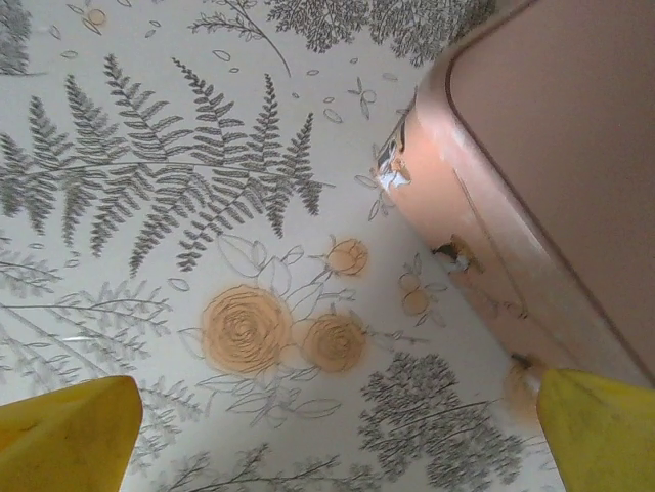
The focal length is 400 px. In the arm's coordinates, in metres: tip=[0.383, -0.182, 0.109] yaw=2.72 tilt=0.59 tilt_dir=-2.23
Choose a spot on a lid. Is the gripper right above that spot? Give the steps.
Lid: at (554, 89)
Where the gripper would land: (306, 344)
Gap right in the image ≈ 0.064 m
Gap up in the image ≈ 0.080 m
Image right, in the arm's axes = (cos(yaw), sin(yaw)) = (cos(2.72), sin(2.72)) = (-0.912, 0.409)
Image up, in the arm's axes = (-sin(yaw), cos(yaw)) = (-0.409, -0.912)
Move = gap right * image right + gap up * image up = 0.064 * (-0.912, 0.409) + 0.080 * (-0.409, -0.912) = (-0.091, -0.047) m
Target = tip + move = (0.383, -0.182) + (-0.091, -0.047) = (0.292, -0.229) m
Length of the move = sqrt((-0.091)^2 + (-0.047)^2) = 0.102 m
Lined up (within 0.02 m)? 0.102 >= 0.02, so no
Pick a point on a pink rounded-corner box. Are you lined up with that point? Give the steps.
Pink rounded-corner box: at (517, 163)
Where the gripper would land: (306, 344)
Gap right in the image ≈ 0.051 m
Gap up in the image ≈ 0.058 m
Image right, in the arm's axes = (cos(yaw), sin(yaw)) = (cos(2.72), sin(2.72)) = (-0.912, 0.409)
Image up, in the arm's axes = (-sin(yaw), cos(yaw)) = (-0.409, -0.912)
Move = gap right * image right + gap up * image up = 0.051 * (-0.912, 0.409) + 0.058 * (-0.409, -0.912) = (-0.070, -0.032) m
Target = tip + move = (0.383, -0.182) + (-0.070, -0.032) = (0.313, -0.214) m
Length of the move = sqrt((-0.070)^2 + (-0.032)^2) = 0.077 m
Lined up (within 0.02 m)? 0.077 >= 0.02, so no
